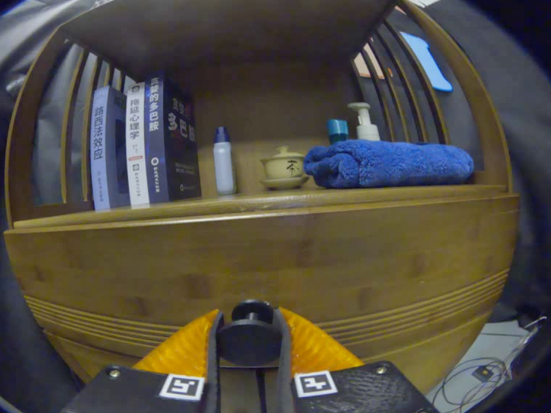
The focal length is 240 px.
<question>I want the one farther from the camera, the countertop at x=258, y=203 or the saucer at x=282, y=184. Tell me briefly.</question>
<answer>The saucer, I'd say.</answer>
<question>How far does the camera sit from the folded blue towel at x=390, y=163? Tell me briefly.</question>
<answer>That's 194mm.</answer>
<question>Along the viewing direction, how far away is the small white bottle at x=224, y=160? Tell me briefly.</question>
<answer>Looks like 394mm.</answer>
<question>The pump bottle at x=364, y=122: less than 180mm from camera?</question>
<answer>no</answer>
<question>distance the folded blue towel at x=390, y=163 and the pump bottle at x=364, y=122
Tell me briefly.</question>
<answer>Looks like 277mm.</answer>
